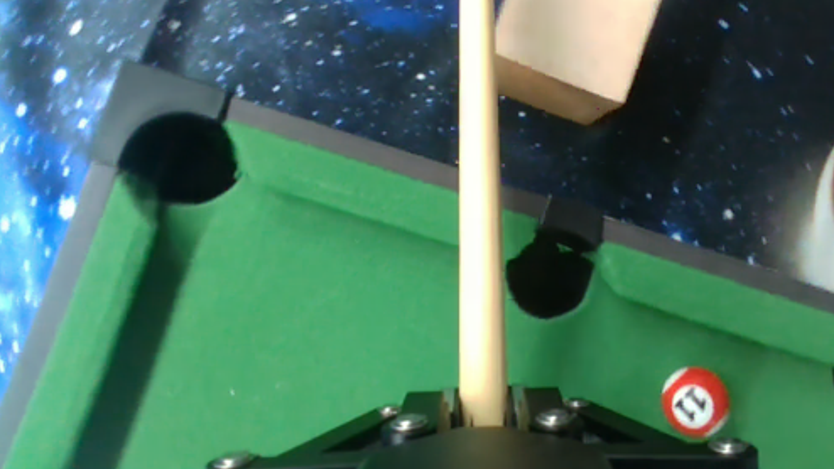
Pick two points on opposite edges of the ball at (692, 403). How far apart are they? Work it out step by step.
Physical size ≈ 2.4 cm
Edge pixels: (668, 416), (725, 387)
Size in pixels = √((725 - 668)² + (416 - 387)²) = 64 px
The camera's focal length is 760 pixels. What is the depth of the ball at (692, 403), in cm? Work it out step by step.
Distance from the camera = focal length × physical size / size in pixels = 760 × 2.4 / 64 = 28.5 cm
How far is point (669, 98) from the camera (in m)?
0.369
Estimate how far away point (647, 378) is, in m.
0.303
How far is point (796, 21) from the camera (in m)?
0.381
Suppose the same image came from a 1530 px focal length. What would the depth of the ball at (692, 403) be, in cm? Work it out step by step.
Distance from the camera = focal length × physical size / size in pixels = 1530 × 2.4 / 64 = 57.4 cm
